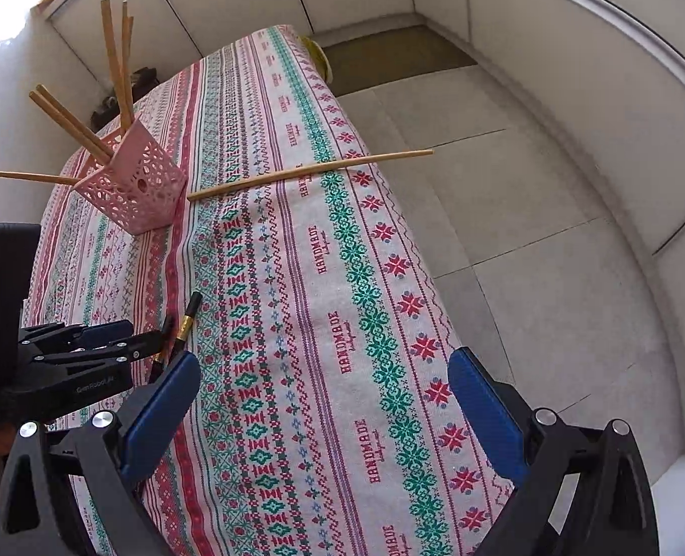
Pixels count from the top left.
<question>The spot at pixel <329, 374> and the spot at pixel <330, 170>: which of them is farther from the lens? Answer in a sentence.</question>
<answer>Of the pair the spot at pixel <329, 374> and the spot at pixel <330, 170>, the one farther out is the spot at pixel <330, 170>.</answer>
<question>Depth-wise, which is further back, the spot at pixel <389, 354> or the spot at pixel <276, 120>? Answer in a sentence.</question>
<answer>Checking the spot at pixel <389, 354> against the spot at pixel <276, 120>, the farther from the camera turns out to be the spot at pixel <276, 120>.</answer>
<question>Which is farther away in this picture, the spot at pixel <308, 394> or the spot at pixel <439, 14>? Answer in a sentence.</question>
<answer>Between the spot at pixel <308, 394> and the spot at pixel <439, 14>, the greater distance from the camera belongs to the spot at pixel <439, 14>.</answer>
<question>The spot at pixel <323, 266> is how far from the camera (centimetres)? No need to be exact. Answer in a sentence.</question>
<answer>The estimated depth of the spot at pixel <323, 266> from the camera is 22 cm.</answer>
<question>what's the real distance the spot at pixel <389, 354> to the spot at pixel <323, 266>
Measure in centimetres. No need to be exact. Answer in a sentence.</question>
<answer>The 3D distance between the spot at pixel <389, 354> and the spot at pixel <323, 266> comes to 8 cm.</answer>
